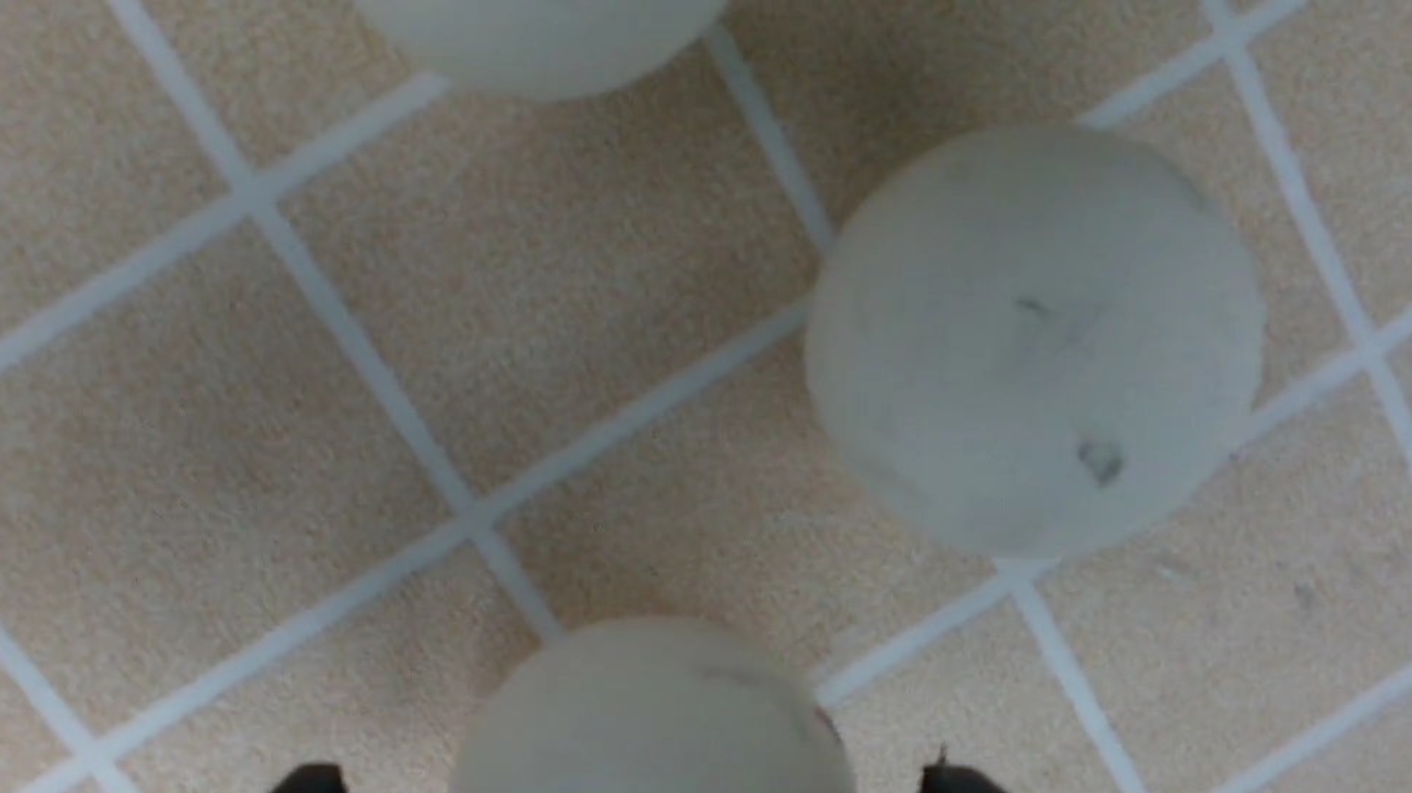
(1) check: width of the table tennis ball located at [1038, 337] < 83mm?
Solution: Yes.
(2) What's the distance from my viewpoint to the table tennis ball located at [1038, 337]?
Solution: 0.10m.
